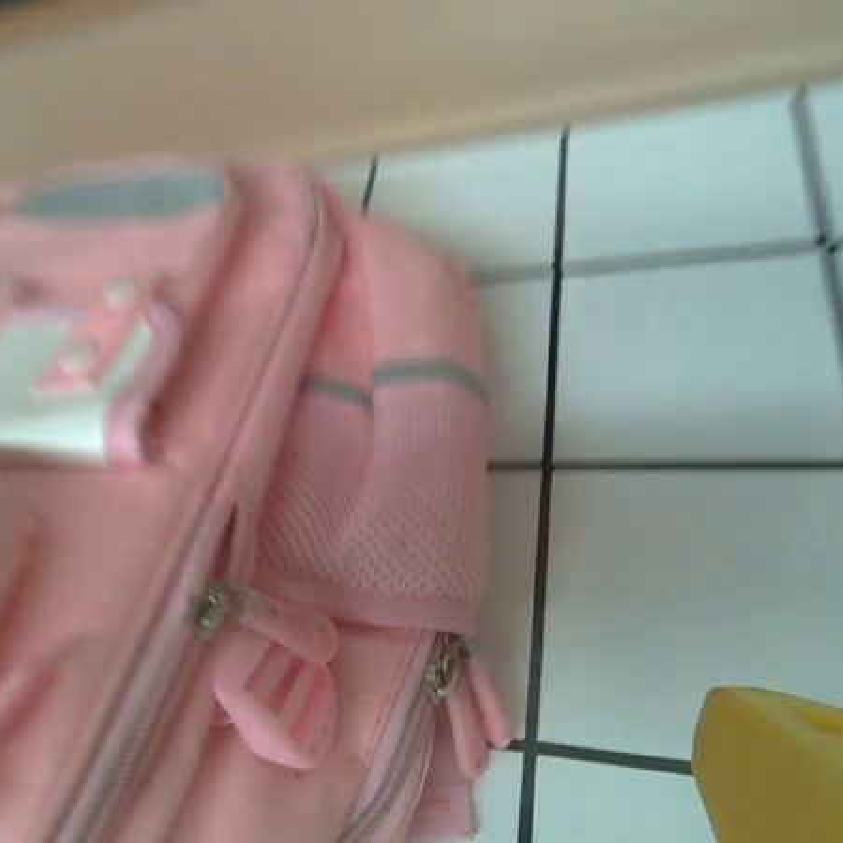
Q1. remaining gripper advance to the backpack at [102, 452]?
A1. Roughly 12.1 centimetres ahead of the tips.

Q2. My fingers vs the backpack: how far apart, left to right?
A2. For the backpack: 6.2 centimetres to the left.

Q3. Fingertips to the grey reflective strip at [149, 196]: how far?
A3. Looks like 26.3 centimetres.

